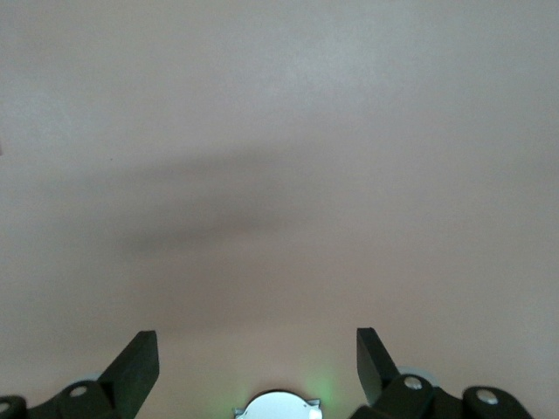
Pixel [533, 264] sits 62.8 cm from the camera.
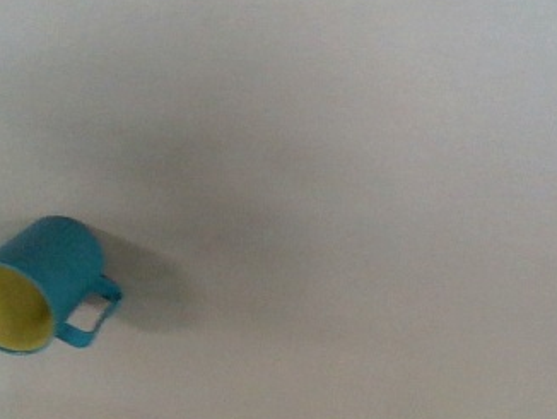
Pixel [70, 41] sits 51.5 cm from the camera.
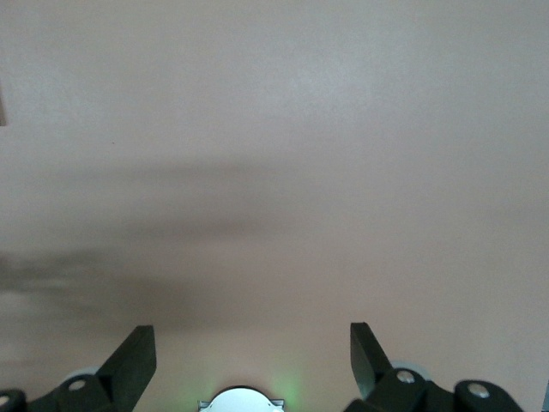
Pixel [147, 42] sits 52.7 cm from the camera.
